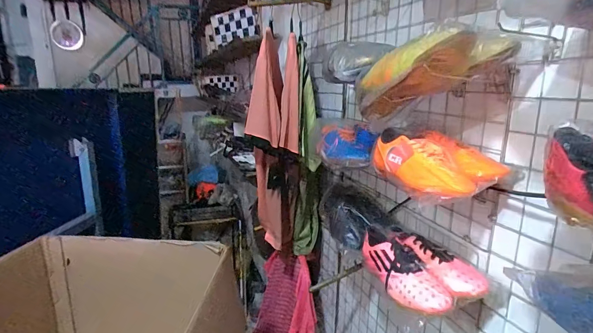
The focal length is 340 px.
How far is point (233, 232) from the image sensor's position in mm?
2502

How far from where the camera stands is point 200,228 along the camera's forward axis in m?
2.404

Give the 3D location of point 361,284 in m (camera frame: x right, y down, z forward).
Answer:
(0.225, 0.406, 1.176)

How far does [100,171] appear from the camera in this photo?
1.287 m

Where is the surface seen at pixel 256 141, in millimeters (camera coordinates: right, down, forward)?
(-125, -79, 1069)

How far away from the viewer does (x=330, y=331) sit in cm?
143.4

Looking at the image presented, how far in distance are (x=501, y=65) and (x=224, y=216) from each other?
211.0cm

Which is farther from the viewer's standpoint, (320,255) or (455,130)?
(320,255)

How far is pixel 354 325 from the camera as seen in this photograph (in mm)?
1242

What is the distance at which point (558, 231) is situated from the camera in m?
0.554

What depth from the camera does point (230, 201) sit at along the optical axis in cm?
234.7

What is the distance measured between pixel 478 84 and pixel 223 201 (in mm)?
1906

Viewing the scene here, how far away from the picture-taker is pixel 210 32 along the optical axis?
228.0 centimetres

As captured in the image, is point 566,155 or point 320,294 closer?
point 566,155

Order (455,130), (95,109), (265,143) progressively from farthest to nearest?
(95,109)
(265,143)
(455,130)

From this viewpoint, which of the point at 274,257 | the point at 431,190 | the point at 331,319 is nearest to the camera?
the point at 431,190

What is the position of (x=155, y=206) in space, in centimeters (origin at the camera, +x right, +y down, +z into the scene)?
(-91.8, 26.0, 223.4)

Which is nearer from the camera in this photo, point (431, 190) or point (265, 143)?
point (431, 190)

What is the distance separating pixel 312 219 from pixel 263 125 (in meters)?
0.466

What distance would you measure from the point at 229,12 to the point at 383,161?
5.181ft

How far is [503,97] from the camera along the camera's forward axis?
0.620 meters

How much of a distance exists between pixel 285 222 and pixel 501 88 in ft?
2.605

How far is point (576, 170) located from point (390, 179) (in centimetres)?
34.8
